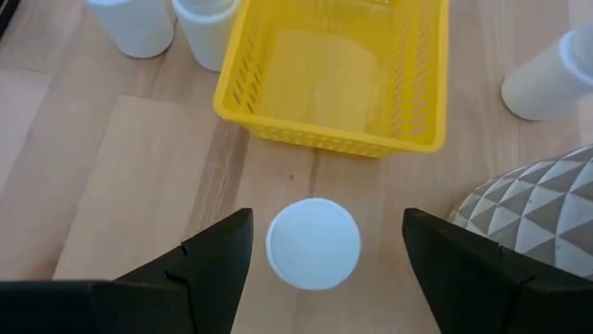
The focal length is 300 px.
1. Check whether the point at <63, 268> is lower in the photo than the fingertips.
Yes.
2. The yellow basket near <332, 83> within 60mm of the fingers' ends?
No
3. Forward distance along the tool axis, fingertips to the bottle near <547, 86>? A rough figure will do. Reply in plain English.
Still 98mm.
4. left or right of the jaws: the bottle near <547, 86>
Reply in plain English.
Looks like right.
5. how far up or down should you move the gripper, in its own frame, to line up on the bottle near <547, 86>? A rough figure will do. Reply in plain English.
It's 38mm up.
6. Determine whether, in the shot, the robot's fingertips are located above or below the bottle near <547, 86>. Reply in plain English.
In the shot, the robot's fingertips are below the bottle near <547, 86>.
